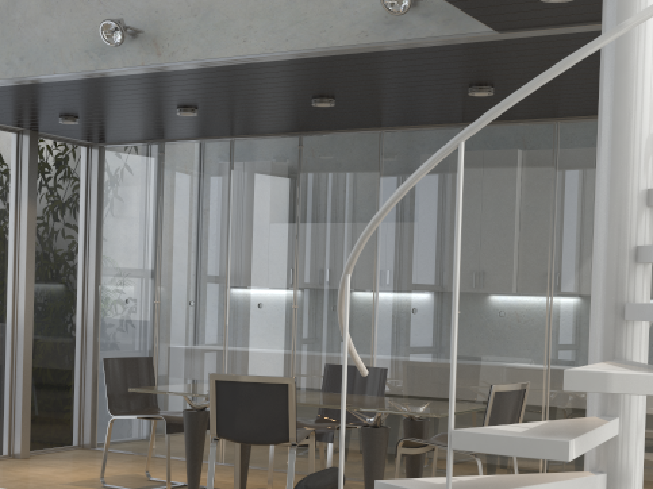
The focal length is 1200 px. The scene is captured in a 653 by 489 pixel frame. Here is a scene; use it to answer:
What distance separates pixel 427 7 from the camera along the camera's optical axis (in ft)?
20.1

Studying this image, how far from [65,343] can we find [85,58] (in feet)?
12.4

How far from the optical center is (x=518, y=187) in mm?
8755

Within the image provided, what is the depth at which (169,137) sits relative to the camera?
9.92 metres

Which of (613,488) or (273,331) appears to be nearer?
(613,488)

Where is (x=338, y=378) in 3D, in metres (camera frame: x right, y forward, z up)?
(0.09, 8.67, -0.97)

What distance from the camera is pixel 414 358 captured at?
355 inches

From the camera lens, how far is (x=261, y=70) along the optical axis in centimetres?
702

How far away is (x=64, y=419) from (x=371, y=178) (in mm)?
3421

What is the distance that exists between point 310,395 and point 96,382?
306cm

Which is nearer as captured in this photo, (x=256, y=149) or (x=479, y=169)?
(x=479, y=169)

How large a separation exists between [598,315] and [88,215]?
686 cm

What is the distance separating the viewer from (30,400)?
9646 millimetres

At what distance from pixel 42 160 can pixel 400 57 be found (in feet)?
14.4

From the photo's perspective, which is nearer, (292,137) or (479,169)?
(479,169)

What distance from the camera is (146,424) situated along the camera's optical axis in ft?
33.1

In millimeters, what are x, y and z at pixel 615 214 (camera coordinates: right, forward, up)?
(1002, 4334, 101)

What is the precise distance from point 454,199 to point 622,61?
15.0ft

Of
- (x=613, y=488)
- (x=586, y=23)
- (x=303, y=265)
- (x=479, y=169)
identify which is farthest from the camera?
(x=303, y=265)

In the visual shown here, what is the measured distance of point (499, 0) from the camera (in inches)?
211

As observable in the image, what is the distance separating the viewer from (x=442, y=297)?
894 centimetres

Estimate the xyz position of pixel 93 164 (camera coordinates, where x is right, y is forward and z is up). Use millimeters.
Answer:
(-2047, 10489, 712)

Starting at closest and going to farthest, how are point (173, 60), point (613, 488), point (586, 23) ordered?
point (613, 488) < point (586, 23) < point (173, 60)
